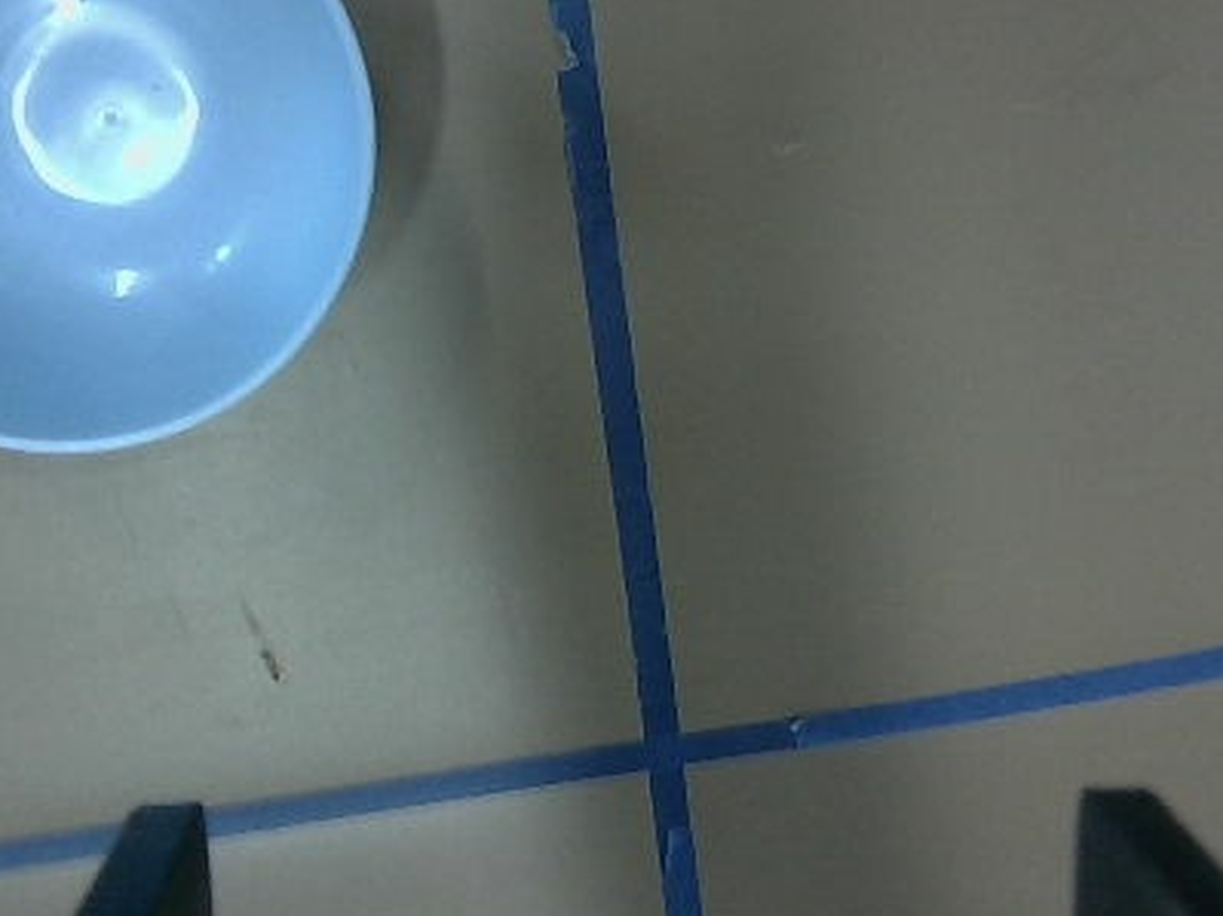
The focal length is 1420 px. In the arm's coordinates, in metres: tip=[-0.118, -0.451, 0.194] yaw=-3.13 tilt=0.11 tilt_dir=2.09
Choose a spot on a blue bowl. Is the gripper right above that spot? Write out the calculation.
Blue bowl: at (41, 99)
Going straight down, the gripper lands at: (532, 373)
Offset right in the image ≈ -0.118 m
Offset up in the image ≈ 0.074 m
Image right, in the arm's axes = (cos(yaw), sin(yaw)) = (cos(-3.13), sin(-3.13)) = (-1.000, -0.012)
Image up, in the arm's axes = (-sin(yaw), cos(yaw)) = (0.012, -1.000)
Move = offset right · image right + offset up · image up = -0.118 · (-1.000, -0.012) + 0.074 · (0.012, -1.000) = (0.119, -0.073) m
New position = tip + move = (-0.118, -0.451) + (0.119, -0.073) = (0.001, -0.524) m
Length of the move = √(0.119² + (-0.073)²) = 0.140 m
Lined up (within 0.02 m)? 0.140 ≥ 0.02, so no
